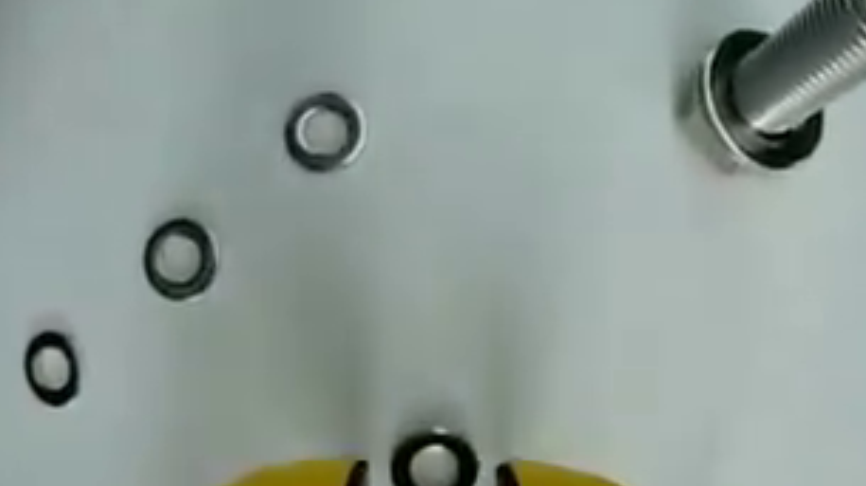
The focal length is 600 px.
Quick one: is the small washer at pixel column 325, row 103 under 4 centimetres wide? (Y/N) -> Y.
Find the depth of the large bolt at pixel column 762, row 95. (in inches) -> 4.4 inches.
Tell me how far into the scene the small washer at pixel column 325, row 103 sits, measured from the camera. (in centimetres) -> 13.9 centimetres.
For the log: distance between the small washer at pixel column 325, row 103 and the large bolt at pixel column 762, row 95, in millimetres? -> 99 millimetres.
